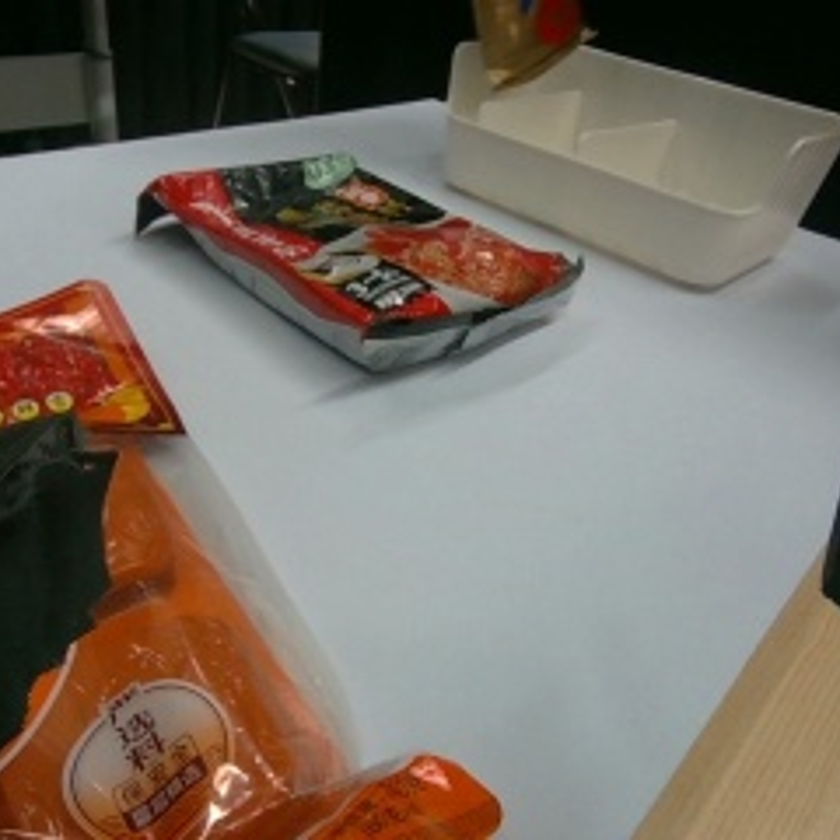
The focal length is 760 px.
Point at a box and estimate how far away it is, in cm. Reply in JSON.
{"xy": [652, 159], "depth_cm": 53.7}
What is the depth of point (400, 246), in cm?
34.7
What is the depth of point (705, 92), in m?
0.52
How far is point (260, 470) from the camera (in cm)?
26.8
